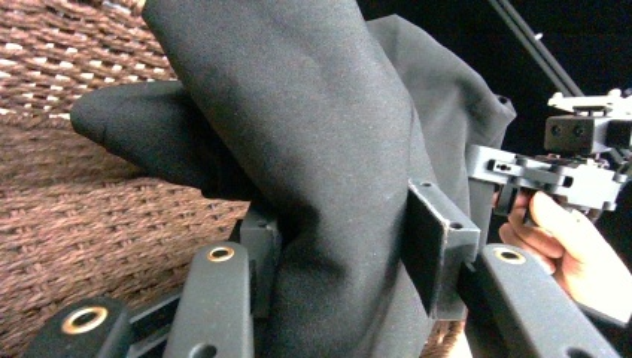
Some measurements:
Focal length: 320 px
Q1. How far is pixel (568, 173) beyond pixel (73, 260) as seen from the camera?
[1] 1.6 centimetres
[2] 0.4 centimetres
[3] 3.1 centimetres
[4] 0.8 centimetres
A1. 3

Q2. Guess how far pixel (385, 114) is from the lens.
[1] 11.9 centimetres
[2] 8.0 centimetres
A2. 2

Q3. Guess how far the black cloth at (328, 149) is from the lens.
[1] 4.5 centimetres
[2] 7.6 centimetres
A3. 2

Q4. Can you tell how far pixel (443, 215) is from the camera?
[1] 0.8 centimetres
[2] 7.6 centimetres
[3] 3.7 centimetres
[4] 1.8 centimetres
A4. 2

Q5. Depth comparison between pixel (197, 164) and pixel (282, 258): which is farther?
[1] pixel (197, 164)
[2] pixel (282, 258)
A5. 1

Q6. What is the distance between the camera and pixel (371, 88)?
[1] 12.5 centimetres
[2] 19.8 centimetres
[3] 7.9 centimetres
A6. 3

